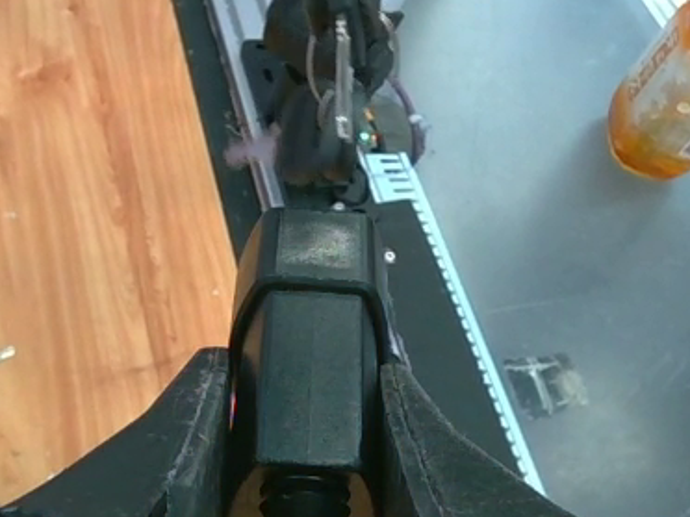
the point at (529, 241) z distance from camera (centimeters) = 65.7
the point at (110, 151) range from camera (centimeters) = 58.9
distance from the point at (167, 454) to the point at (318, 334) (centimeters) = 3.5
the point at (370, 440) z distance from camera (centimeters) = 11.5
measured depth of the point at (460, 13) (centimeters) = 81.2
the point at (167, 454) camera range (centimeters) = 9.4
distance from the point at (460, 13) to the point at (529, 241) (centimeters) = 28.0
